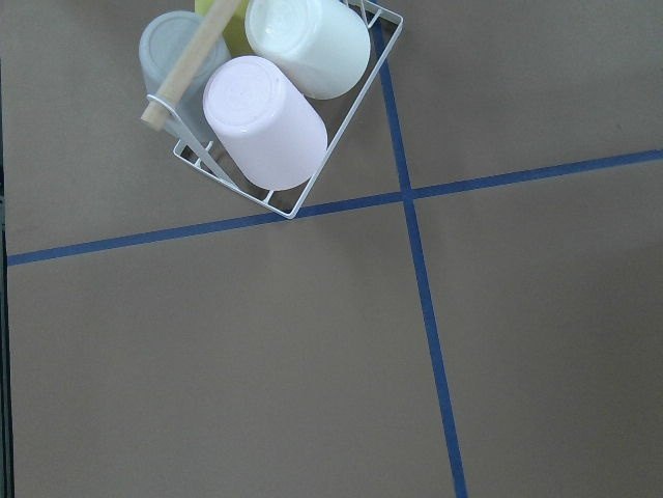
Input: i need the depth for point <347, 422>
Answer in centimeters.
Output: about 42.5cm
Input: How far back from the lens is point <429, 21>, in centimeters?
Output: about 48.1cm
Input: depth from camera for point <462, 54>
Answer in centimeters.
Output: about 47.3cm
Input: Checking: how far is point <147, 166> from my camera right now, in centimeters?
Output: about 47.9cm
Input: Quick sanity check: point <211, 251> more than 30cm out from the camera?
Output: yes
Input: Estimate, in the real 3D scene, the distance from point <314, 18> to point <462, 54>. Answer in centimeters.
Output: about 21.5cm
Input: Tell me how far into the scene point <552, 106> sits, measured from the camera. Answer in centimeters.
Output: about 45.7cm
